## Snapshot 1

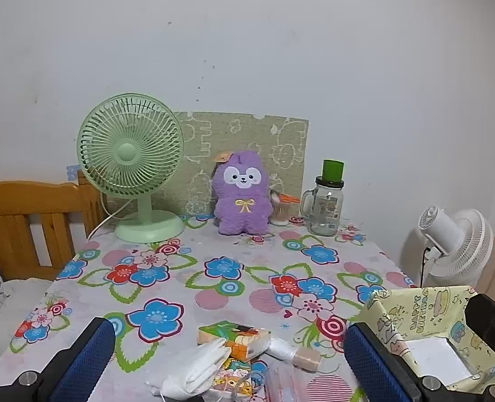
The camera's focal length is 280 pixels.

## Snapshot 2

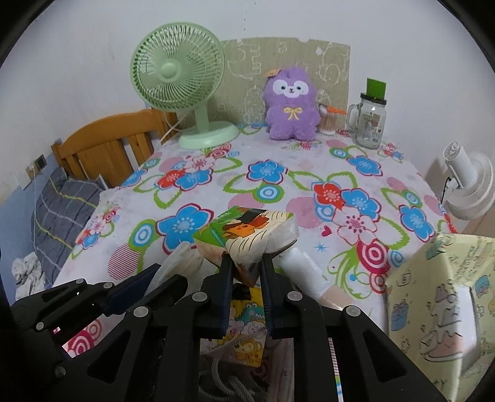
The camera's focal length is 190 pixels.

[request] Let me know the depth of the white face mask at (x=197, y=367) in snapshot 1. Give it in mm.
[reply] 209 millimetres
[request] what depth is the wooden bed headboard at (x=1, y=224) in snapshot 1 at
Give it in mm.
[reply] 648 millimetres
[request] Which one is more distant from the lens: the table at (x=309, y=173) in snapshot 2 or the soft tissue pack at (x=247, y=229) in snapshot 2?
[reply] the table
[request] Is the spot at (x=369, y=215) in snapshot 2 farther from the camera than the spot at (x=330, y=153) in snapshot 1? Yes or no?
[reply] no
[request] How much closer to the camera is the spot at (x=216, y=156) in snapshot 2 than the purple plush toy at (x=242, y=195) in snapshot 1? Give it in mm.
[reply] 243 millimetres
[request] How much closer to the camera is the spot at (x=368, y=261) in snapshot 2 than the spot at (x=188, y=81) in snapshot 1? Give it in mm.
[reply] 481 millimetres
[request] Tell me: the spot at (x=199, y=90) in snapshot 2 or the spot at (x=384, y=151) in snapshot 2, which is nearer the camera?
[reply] the spot at (x=199, y=90) in snapshot 2
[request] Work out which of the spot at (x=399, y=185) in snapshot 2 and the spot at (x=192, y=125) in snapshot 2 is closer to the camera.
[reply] the spot at (x=399, y=185) in snapshot 2
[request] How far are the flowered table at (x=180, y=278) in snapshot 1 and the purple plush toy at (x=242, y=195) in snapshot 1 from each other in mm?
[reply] 263 millimetres
